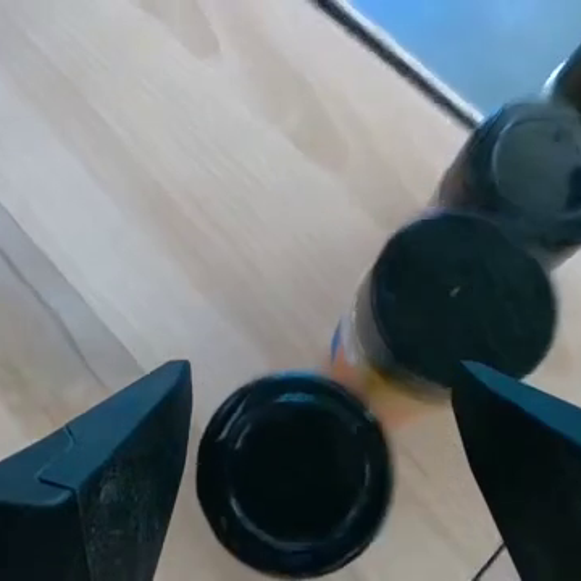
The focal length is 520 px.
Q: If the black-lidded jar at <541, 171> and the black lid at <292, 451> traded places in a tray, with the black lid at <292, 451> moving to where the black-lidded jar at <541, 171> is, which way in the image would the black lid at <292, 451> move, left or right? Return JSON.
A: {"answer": "right"}
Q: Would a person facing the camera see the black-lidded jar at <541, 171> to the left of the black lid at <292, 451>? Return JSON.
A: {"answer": "yes"}
